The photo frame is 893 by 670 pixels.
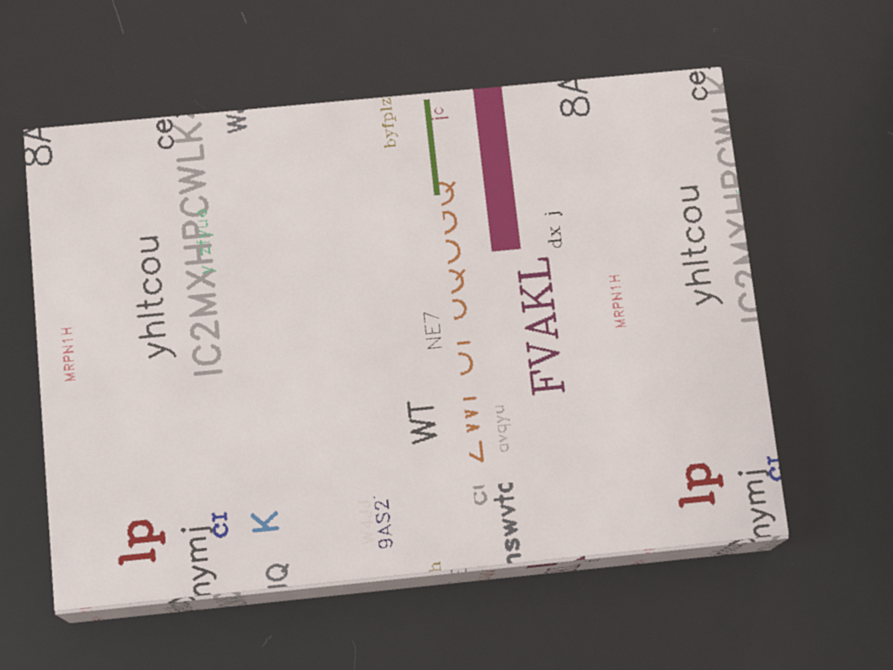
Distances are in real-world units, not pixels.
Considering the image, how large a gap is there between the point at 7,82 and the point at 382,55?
0.389 feet

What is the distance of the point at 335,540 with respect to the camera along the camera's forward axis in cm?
58.2

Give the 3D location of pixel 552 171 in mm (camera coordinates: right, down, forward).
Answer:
(32, -49, 609)

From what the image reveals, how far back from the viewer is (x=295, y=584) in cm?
57.9

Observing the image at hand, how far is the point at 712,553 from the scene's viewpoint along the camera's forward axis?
606 mm

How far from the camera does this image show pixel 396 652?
60.4 cm

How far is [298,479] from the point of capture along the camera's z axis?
0.59m

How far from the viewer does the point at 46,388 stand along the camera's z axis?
589 mm

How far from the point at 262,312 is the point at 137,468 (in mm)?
58

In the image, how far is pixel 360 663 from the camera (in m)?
0.60

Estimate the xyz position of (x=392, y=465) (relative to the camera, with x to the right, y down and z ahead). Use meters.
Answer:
(-0.016, 0.038, 0.587)

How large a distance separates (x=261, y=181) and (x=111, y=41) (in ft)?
0.26

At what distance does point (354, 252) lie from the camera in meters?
0.60

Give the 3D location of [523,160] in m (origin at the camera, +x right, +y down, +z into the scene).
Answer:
(0.023, -0.052, 0.609)

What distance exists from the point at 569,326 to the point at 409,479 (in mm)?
66

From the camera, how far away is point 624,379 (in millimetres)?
595

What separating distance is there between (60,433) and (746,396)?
0.20 m

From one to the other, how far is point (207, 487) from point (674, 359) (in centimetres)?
14.1
